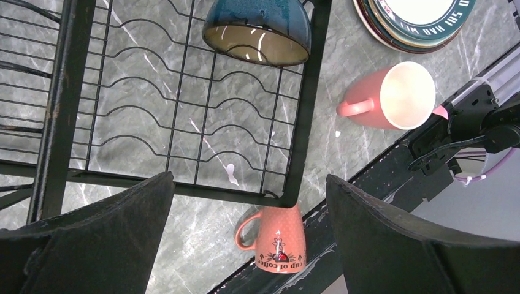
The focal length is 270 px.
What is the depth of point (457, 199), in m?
0.483
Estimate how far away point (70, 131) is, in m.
0.116
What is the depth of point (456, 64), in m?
0.465
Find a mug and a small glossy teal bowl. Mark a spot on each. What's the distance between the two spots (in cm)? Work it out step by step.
Mug: at (278, 244), depth ≈ 33.6 cm
Small glossy teal bowl: at (255, 44), depth ≈ 33.1 cm
Offset in the image plane ≈ 25.5 cm
Depth offset = 33.6 − 33.1 = 0.5 cm
Total distance = √(offset in the image plane² + depth offset²) = √(25.5² + 0.5²) = 25.5 cm
